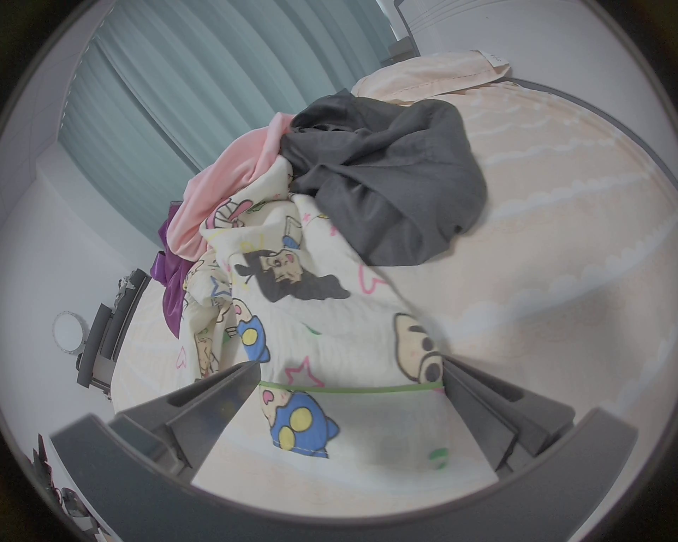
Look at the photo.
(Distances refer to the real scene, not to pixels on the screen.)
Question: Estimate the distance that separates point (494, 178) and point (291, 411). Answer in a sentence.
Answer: The direct distance between point (494, 178) and point (291, 411) works out to 24.4 centimetres.

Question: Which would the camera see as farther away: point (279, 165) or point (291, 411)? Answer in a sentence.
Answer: Comparing point (279, 165) with point (291, 411), the object at greater depth is point (279, 165).

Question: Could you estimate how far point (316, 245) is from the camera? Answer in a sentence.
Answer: The distance between the lens and point (316, 245) is 13.0 centimetres.

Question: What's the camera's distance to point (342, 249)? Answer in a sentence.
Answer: From the viewpoint of this photo, point (342, 249) is 12.1 centimetres away.

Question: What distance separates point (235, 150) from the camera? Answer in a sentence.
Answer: Relative to the camera, point (235, 150) sits at a depth of 14.8 centimetres.

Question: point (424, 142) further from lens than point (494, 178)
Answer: No.

